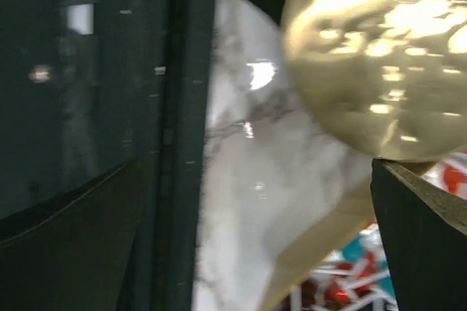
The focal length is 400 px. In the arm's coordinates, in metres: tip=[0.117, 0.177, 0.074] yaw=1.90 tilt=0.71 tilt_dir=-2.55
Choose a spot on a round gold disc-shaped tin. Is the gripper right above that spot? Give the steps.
Round gold disc-shaped tin: pixel (416, 21)
Where the gripper would land: (287, 129)
Gap right in the image ≈ 0.054 m
Gap up in the image ≈ 0.051 m
Image right, in the arm's axes = (cos(yaw), sin(yaw)) = (cos(1.90), sin(1.90)) = (-0.323, 0.946)
Image up, in the arm's axes = (-sin(yaw), cos(yaw)) = (-0.946, -0.323)
Move = gap right × image right + gap up × image up = 0.054 × (-0.323, 0.946) + 0.051 × (-0.946, -0.323) = (-0.066, 0.035) m
New position = tip + move = (0.117, 0.177) + (-0.066, 0.035) = (0.051, 0.212) m
Length of the move = √((-0.066)² + 0.035²) = 0.075 m
Lined up (within 0.02 m)? 0.075 ≥ 0.02, so no
